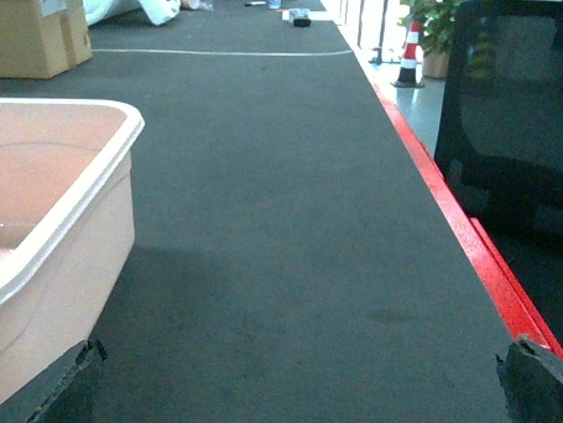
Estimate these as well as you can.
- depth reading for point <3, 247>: 0.505 metres
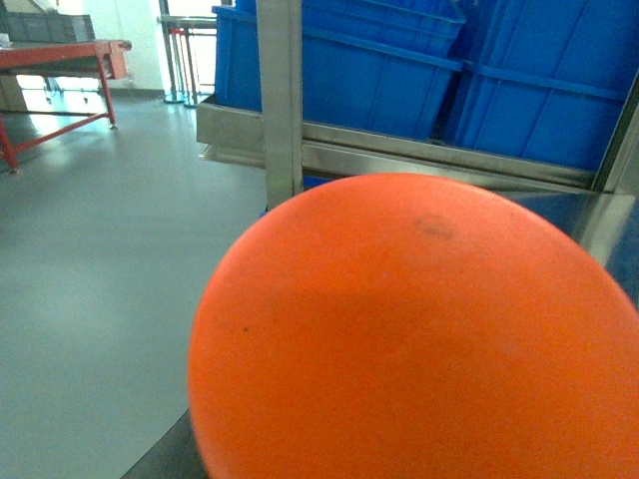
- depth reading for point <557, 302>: 0.069 metres
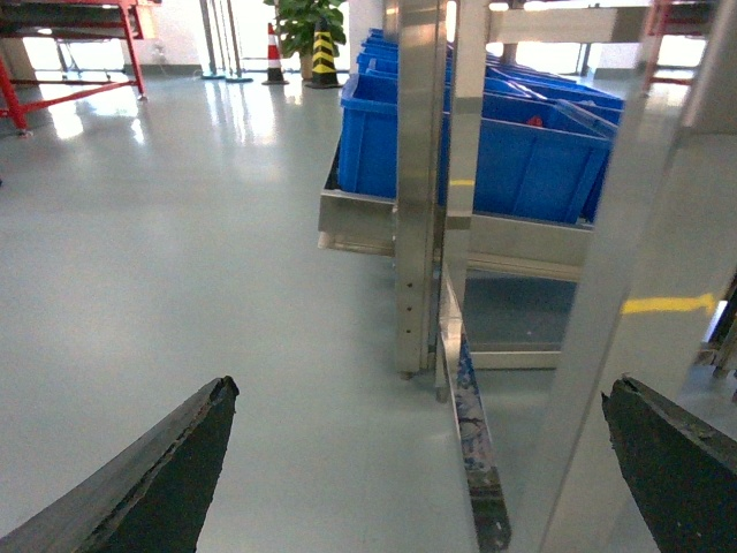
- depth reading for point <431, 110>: 0.658 metres
